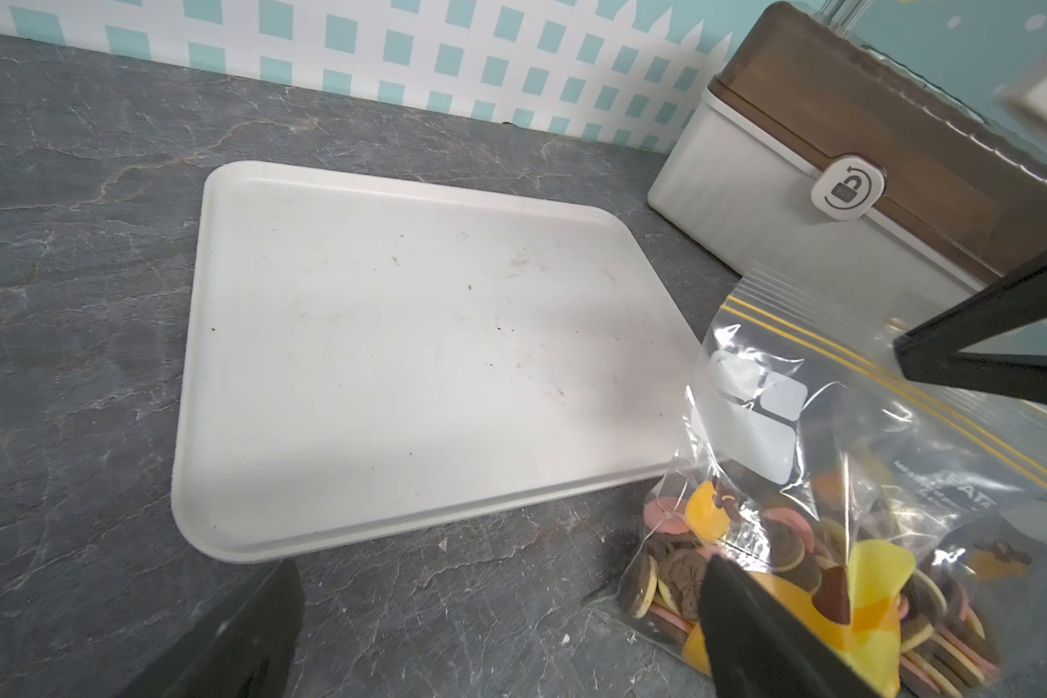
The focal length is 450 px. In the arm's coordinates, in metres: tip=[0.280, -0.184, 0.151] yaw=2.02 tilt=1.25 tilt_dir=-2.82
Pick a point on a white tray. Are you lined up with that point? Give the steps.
White tray: at (443, 347)
Going straight down, the gripper lands at: (376, 690)
Gap right in the picture ≈ 0.013 m
Gap up in the picture ≈ 0.178 m
Picture right, in the arm's axes = (cos(yaw), sin(yaw)) = (cos(2.02), sin(2.02)) = (-0.434, 0.901)
Picture up, in the arm's axes = (-sin(yaw), cos(yaw)) = (-0.901, -0.434)
Move = gap right × picture right + gap up × picture up = 0.013 × (-0.434, 0.901) + 0.178 × (-0.901, -0.434) = (-0.166, -0.066) m
Goal = tip + move = (0.280, -0.184) + (-0.166, -0.066) = (0.114, -0.250) m
Length of the move = √((-0.166)² + (-0.066)²) = 0.179 m
Lined up (within 0.02 m)? 0.179 ≥ 0.02, so no
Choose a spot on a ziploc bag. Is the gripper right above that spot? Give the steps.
Ziploc bag: at (830, 468)
Going straight down, the gripper lands at: (376, 690)
Gap right in the picture ≈ 0.203 m
Gap up in the picture ≈ 0.084 m
Picture right, in the arm's axes = (cos(yaw), sin(yaw)) = (cos(2.02), sin(2.02)) = (-0.434, 0.901)
Picture up, in the arm's axes = (-sin(yaw), cos(yaw)) = (-0.901, -0.434)
Move = gap right × picture right + gap up × picture up = 0.203 × (-0.434, 0.901) + 0.084 × (-0.901, -0.434) = (-0.164, 0.146) m
Goal = tip + move = (0.280, -0.184) + (-0.164, 0.146) = (0.116, -0.038) m
Length of the move = √((-0.164)² + 0.146²) = 0.220 m
Lined up (within 0.02 m)? 0.220 ≥ 0.02, so no
